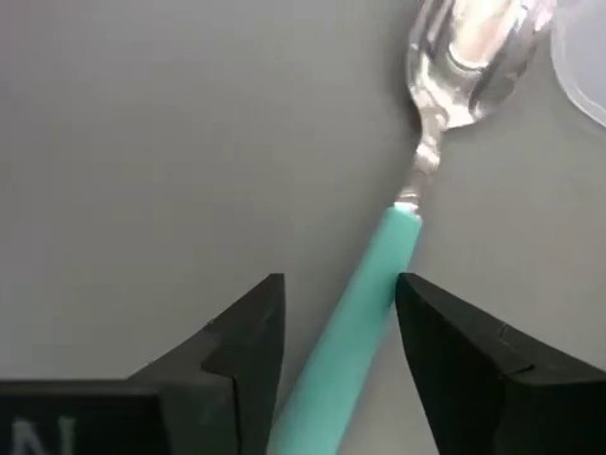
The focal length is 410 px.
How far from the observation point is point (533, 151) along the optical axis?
135mm

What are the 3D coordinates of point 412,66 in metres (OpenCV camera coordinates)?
(0.034, -0.049, 0.125)

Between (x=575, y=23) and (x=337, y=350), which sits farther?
(x=575, y=23)

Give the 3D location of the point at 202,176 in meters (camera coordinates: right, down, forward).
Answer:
(-0.030, -0.015, 0.122)

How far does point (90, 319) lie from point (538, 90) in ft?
0.520

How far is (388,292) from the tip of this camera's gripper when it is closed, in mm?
11

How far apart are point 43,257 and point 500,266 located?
0.142 metres

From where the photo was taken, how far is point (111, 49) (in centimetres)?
11.5

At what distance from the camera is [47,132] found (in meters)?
0.115

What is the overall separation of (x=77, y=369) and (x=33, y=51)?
0.091m

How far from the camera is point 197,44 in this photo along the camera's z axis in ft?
0.388

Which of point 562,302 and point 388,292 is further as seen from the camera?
point 562,302

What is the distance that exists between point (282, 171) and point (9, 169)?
7.6 centimetres

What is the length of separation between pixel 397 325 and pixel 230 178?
0.071 m

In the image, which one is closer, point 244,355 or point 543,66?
point 244,355

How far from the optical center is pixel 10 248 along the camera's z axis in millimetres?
116

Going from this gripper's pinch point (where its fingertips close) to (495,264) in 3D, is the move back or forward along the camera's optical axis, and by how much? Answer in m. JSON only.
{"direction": "forward", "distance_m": 0.028}

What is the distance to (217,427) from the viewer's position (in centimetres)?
4.8

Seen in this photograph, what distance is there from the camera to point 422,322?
90 mm

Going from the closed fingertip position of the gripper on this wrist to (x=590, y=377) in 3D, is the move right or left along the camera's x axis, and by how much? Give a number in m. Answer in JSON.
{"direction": "right", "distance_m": 0.028}

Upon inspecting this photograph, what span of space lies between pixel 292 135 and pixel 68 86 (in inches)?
2.52

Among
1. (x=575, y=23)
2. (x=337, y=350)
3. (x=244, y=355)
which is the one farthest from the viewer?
(x=575, y=23)

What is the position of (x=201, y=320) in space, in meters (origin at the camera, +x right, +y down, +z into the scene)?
(-0.031, 0.028, 0.126)

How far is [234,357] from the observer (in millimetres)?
64

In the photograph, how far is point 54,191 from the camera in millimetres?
117

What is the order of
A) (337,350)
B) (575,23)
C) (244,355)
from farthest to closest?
(575,23) → (337,350) → (244,355)

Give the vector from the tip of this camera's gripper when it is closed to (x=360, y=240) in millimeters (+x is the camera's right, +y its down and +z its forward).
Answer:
(5, -13, 21)
